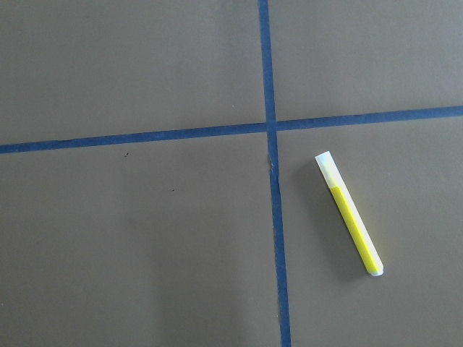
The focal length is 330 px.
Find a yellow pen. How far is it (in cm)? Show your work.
Position in the image: (373, 264)
Endpoints: (321, 154), (378, 274)
Span in the image = √((378 − 321)² + (274 − 154)²) = 133 px
True span ≈ 13.1 cm
Depth = focal length × true span / span in the image = 330 × 13.1 / 133 = 32.5 cm
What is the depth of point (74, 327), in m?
0.37
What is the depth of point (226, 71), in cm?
35.7
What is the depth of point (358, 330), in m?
0.34
